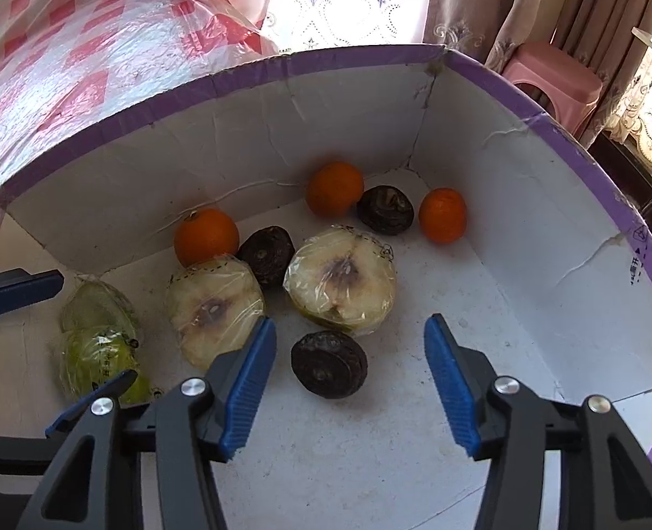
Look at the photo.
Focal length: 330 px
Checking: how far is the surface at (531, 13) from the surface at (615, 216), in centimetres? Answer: 85.8 cm
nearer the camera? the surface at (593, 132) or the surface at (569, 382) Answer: The surface at (569, 382)
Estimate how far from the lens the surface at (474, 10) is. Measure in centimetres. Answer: 62.5 cm
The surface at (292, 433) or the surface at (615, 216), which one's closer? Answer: The surface at (615, 216)
